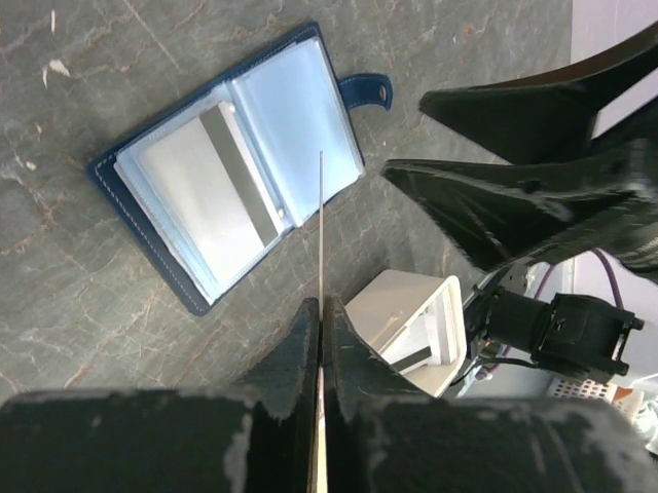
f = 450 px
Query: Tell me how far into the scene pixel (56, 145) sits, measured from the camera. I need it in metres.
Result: 0.187 m.
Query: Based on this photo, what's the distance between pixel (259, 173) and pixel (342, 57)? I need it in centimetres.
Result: Close to 10.5 cm.
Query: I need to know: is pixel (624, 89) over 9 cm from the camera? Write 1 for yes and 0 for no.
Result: 1
